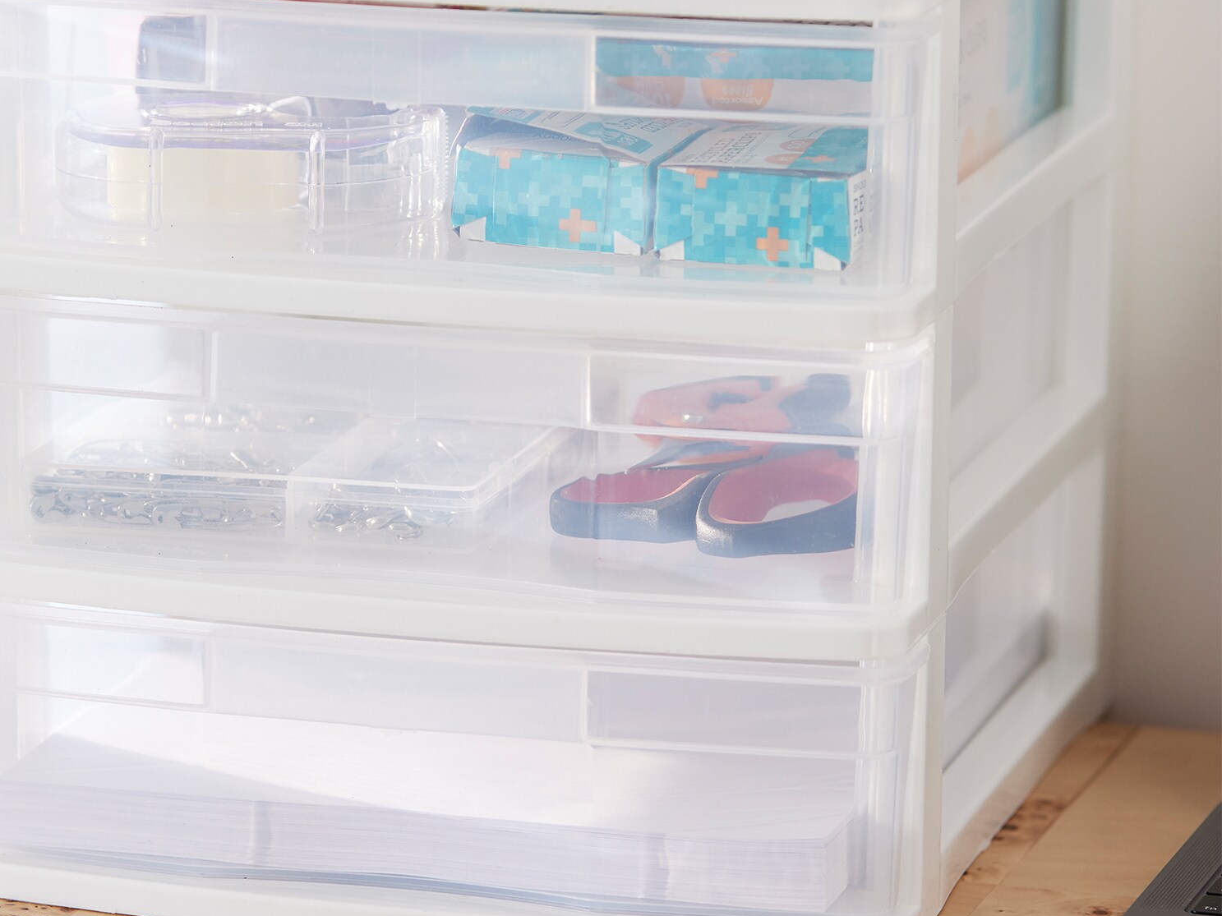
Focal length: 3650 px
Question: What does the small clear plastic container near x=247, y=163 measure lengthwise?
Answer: 10.8 cm.

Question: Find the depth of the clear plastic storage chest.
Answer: 101.0 cm.

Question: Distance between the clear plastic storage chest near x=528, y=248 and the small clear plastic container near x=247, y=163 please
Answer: 8.2 cm.

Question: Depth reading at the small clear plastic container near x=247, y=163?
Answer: 101.8 cm.

